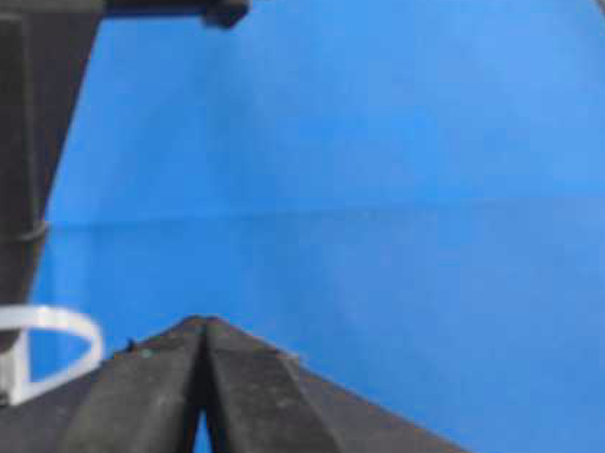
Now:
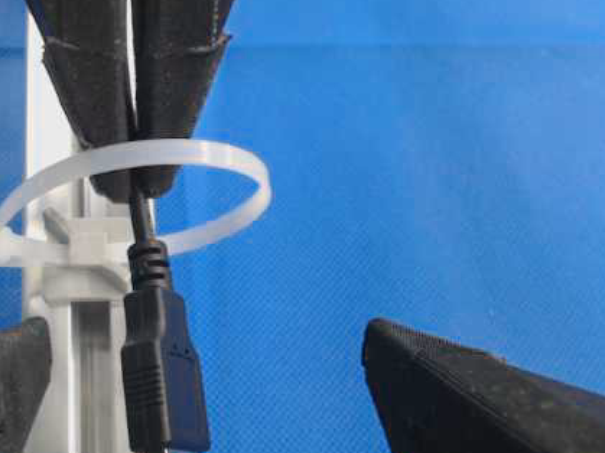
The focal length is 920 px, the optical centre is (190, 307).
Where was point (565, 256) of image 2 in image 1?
[391, 383]
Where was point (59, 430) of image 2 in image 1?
out of view
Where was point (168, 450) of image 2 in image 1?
out of view
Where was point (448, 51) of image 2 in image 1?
[287, 217]
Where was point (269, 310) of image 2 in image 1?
hidden
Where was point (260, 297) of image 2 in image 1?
hidden
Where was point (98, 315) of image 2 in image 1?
out of view
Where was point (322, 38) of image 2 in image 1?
[179, 213]
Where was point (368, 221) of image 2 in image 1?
hidden
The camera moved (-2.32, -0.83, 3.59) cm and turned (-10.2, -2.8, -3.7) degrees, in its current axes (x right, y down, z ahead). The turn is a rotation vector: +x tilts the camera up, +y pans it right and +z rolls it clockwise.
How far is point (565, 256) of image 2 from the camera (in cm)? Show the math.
In image 1: (391, 383)
Lens distortion: small
Corrected for the turn = (391, 383) rotated by (10.2, 2.8, 3.7) degrees = (439, 233)
Disparity in x = 439 - 565 = -126 px
Pixels from centre = 439 - 190 = 249 px
Depth = (focal length × move right - pixels from centre × move ahead) / disparity = (920 × (-2.32) - 249 × 3.59) / (-126) = (-2134.4 - 893.91) / (-126) = -3028.31 / (-126) = 24.0 cm
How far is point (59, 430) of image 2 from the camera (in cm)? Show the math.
In image 1: out of view, so can't triangulate
Estimated depth ≈ 17.7 cm
